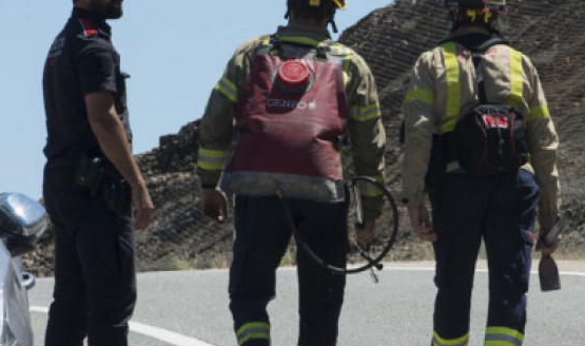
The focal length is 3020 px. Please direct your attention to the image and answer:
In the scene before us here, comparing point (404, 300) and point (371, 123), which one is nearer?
point (371, 123)

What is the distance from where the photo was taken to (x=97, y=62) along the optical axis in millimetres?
12898

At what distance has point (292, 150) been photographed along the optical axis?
1281 centimetres

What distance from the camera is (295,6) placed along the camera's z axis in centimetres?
1331

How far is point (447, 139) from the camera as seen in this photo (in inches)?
541

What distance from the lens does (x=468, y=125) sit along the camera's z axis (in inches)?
530

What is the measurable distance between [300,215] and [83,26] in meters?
1.25

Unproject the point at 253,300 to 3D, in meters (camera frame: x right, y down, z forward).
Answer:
(-0.17, 0.55, 13.08)

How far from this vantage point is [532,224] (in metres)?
14.0

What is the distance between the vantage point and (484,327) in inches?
867

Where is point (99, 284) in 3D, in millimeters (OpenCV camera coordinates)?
(-839, 484, 13144)

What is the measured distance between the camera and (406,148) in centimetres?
1390

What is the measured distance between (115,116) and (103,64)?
23cm

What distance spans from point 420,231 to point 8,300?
17.3 ft

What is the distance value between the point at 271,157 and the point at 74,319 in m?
1.41

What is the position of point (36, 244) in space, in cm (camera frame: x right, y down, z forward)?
(-89, 25, 1047)

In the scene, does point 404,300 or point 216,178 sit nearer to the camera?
point 216,178

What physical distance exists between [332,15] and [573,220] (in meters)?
50.2

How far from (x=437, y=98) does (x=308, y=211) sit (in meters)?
0.97

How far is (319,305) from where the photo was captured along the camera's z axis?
1325cm

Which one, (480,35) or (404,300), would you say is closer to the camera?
(480,35)
